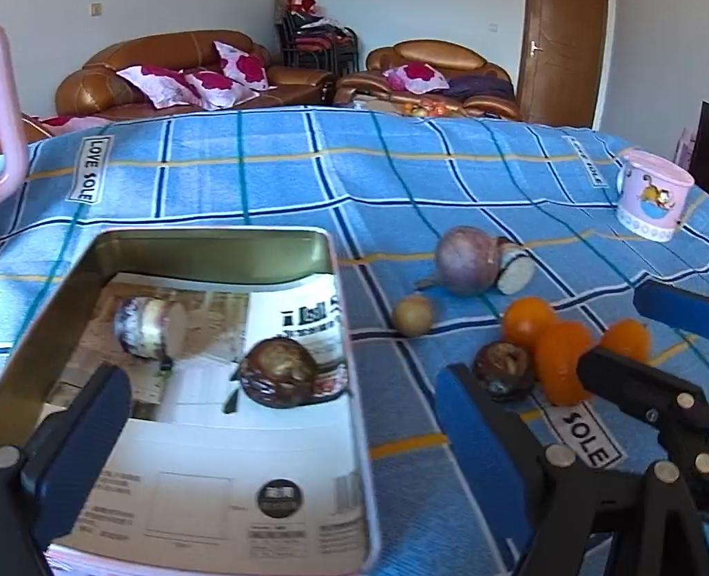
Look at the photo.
- I wonder if the spot at (204, 561) is further away from the camera than the spot at (452, 9). True or false?
= False
- Q: distance between the spot at (315, 36) and the spot at (452, 9) in centimeters? Digits only.
= 141.0
- Give me the range from the camera to the spot at (315, 36). (Unit: centimeters) Digits only.
= 340.4
- Check whether the distance from the camera to the spot at (499, 178) exceeds 20 cm. True or false?
= True
- What's the depth to the spot at (411, 497) in centimeters? Digits only.
= 16.5
- How far is the spot at (307, 554) from where the picture was taken in centimeters? Digits only.
= 13.8
- Could you estimate how far the spot at (302, 1) is from the camera in centimeters? Digits only.
= 341.4
